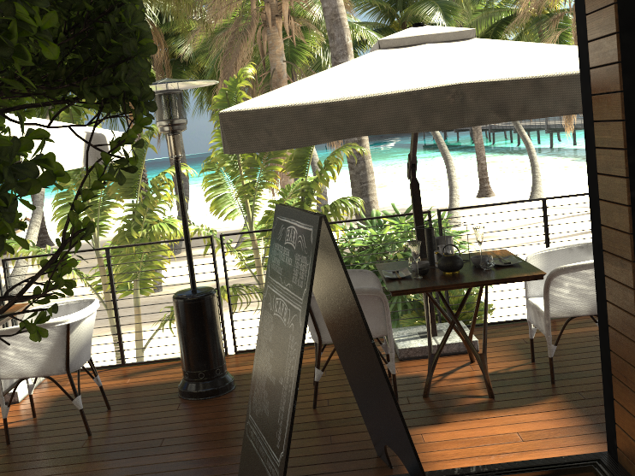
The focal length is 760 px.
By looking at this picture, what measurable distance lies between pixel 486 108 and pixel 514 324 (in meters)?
2.92

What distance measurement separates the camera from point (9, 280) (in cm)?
614

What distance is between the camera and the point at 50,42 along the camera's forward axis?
2.28 ft

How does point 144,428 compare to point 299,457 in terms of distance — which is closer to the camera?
point 299,457

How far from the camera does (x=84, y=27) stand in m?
1.07

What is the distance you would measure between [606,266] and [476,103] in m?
0.97

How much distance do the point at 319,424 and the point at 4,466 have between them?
1849 millimetres

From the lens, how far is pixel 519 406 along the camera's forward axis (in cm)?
448

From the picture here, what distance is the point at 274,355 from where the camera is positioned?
11.3 ft

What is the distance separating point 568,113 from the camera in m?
3.69

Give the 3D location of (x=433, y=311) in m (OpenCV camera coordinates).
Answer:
(0.88, 0.56, 5.77)

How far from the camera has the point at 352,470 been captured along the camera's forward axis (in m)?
3.90

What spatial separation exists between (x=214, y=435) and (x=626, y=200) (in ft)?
8.89

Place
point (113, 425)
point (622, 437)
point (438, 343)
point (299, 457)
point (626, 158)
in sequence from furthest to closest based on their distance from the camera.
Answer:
1. point (438, 343)
2. point (113, 425)
3. point (299, 457)
4. point (622, 437)
5. point (626, 158)

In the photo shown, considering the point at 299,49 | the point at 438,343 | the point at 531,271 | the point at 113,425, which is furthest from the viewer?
the point at 299,49

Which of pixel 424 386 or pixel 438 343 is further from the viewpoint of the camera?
pixel 438 343

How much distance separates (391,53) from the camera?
4404mm

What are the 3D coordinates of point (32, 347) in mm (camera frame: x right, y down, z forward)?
(-1747, 670, 4654)

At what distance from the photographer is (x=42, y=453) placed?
457 centimetres

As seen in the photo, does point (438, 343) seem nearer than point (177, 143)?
No

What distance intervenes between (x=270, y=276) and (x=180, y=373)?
2477 mm

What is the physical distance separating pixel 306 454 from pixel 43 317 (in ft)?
10.3

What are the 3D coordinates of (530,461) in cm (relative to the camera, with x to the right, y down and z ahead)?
(103, 108, 370)
